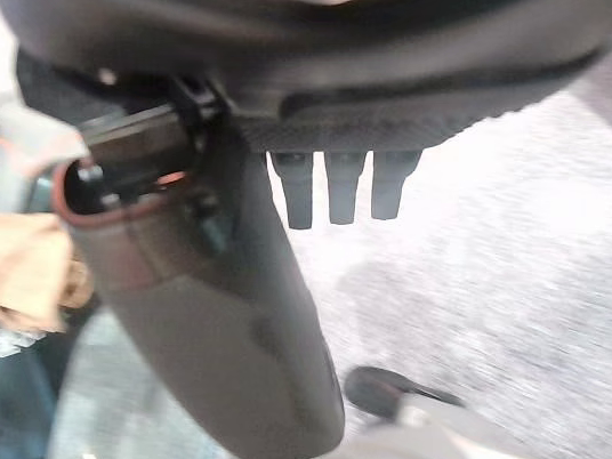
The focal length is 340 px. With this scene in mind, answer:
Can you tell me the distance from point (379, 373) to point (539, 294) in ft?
0.923

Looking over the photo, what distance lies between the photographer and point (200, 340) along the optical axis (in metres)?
0.071

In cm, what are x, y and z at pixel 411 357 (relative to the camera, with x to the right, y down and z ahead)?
(17.3, 21.0, 55.0)

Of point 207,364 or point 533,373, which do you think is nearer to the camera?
point 207,364

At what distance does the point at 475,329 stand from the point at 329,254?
0.274 m

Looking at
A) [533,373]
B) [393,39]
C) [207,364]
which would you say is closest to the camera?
[393,39]

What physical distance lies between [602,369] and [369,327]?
1.114ft

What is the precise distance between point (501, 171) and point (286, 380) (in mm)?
638

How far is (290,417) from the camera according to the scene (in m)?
0.093

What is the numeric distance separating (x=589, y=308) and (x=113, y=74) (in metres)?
0.663

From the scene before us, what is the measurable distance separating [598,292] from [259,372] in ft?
2.073

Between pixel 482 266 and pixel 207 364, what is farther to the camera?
pixel 482 266

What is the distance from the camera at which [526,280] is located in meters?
0.541

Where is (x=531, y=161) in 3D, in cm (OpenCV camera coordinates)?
(39.0, -11.7, 59.5)

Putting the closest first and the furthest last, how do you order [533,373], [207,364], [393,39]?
1. [393,39]
2. [207,364]
3. [533,373]

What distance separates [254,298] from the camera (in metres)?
0.072

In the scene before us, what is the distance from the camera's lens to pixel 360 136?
6.9cm

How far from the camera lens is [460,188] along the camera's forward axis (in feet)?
2.009

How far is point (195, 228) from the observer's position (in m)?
0.060

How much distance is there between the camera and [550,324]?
1.690ft

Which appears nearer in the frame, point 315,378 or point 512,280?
point 315,378

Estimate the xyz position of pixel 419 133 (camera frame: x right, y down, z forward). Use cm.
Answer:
(2.3, -1.9, 6.9)

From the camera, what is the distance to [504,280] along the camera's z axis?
549 millimetres
